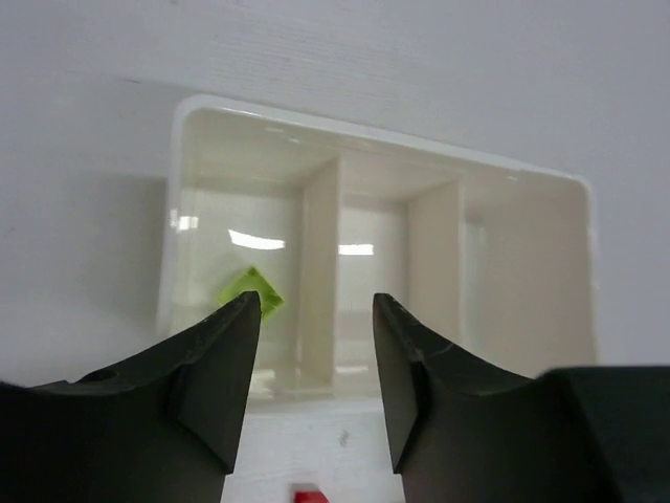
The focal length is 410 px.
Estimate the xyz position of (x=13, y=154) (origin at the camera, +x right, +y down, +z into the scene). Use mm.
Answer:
(-188, -60, 235)

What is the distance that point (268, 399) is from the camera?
27.7cm

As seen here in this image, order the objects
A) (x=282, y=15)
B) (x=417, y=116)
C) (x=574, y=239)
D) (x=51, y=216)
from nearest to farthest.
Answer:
1. (x=51, y=216)
2. (x=574, y=239)
3. (x=282, y=15)
4. (x=417, y=116)

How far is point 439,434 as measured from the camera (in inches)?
2.53

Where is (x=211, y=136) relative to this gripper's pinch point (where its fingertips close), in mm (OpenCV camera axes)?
(-59, -79, 62)

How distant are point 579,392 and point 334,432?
28.3cm

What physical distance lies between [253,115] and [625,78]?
48.7cm

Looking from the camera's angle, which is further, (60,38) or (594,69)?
(594,69)

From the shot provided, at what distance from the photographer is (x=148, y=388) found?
0.065 meters

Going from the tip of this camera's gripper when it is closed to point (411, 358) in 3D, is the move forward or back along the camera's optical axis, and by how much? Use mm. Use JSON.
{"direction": "back", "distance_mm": 63}

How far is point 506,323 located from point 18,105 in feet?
1.188

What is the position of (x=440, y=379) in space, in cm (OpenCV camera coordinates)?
(1.8, 2.2, 7.2)

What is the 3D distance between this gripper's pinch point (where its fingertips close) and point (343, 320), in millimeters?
155

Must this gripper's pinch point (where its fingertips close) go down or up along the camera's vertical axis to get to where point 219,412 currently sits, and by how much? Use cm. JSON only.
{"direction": "down", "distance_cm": 2.1}

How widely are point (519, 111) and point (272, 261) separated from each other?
290mm

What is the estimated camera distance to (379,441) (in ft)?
1.003

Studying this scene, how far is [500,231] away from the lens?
13.15 inches

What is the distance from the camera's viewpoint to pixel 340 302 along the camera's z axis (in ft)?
0.989

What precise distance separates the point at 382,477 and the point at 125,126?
11.94 inches

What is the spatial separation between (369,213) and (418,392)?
24.7 centimetres

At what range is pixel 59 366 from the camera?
0.233 metres

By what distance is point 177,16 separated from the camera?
0.279 meters

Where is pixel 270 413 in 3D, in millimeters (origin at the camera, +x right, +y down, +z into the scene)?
(-45, 105, 276)

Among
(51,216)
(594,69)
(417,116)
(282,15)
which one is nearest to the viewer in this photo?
(51,216)

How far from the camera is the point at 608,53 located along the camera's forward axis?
0.464 m

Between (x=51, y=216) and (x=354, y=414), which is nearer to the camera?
(x=51, y=216)

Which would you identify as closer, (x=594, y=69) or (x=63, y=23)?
(x=63, y=23)
